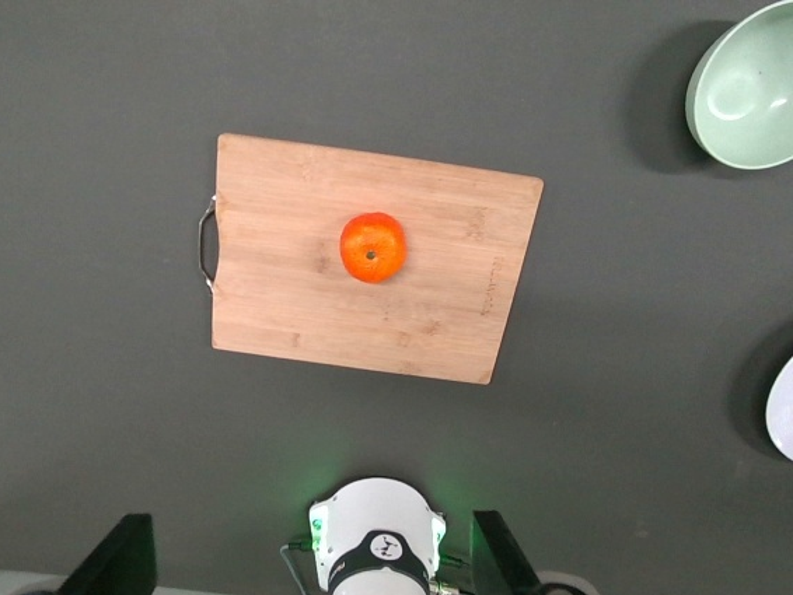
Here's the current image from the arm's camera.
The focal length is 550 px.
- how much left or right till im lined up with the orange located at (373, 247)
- Looks like 3.3 centimeters right.
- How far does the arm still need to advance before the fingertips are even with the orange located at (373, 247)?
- 37.0 centimeters more.
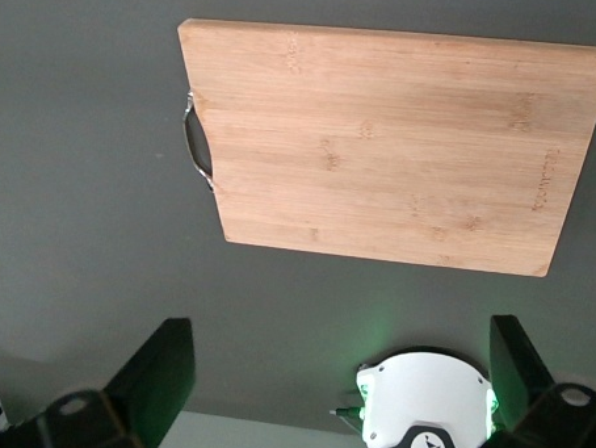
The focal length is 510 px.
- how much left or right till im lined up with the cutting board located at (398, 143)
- Looks like 2.9 centimeters right.
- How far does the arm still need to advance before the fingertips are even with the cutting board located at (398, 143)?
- 27.2 centimeters more.
